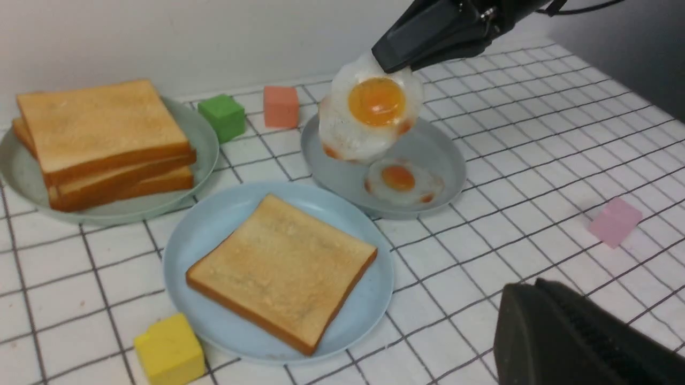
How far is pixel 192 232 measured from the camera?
0.41m

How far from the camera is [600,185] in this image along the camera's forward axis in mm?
589

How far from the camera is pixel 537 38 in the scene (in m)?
0.86

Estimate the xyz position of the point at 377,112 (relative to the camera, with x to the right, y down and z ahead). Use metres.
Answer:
(0.022, -0.059, 0.331)

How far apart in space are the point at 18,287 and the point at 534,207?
486 mm

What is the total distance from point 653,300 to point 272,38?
49.2 cm

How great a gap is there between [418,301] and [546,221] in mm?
198

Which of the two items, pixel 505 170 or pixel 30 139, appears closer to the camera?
pixel 30 139

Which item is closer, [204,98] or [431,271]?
[431,271]

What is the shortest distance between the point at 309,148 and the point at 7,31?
293mm

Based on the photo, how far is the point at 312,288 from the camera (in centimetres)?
37.9

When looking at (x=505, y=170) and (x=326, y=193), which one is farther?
(x=505, y=170)

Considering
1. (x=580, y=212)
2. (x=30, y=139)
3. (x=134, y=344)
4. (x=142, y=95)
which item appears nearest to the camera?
(x=134, y=344)

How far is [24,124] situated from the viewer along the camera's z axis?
0.42m

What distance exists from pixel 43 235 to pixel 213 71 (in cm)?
26.4

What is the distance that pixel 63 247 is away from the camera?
38.5cm

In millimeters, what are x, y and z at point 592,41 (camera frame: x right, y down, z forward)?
(490, -311, 963)

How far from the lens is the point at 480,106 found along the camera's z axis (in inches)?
26.43

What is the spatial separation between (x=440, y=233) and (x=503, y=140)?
0.21 meters

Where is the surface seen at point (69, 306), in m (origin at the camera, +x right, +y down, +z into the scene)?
(-0.199, 0.078, 0.351)

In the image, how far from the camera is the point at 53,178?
1.236 ft

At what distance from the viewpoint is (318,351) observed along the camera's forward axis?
0.36 meters

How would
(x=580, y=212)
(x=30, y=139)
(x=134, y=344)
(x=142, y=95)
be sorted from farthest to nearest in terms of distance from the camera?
(x=580, y=212)
(x=142, y=95)
(x=30, y=139)
(x=134, y=344)
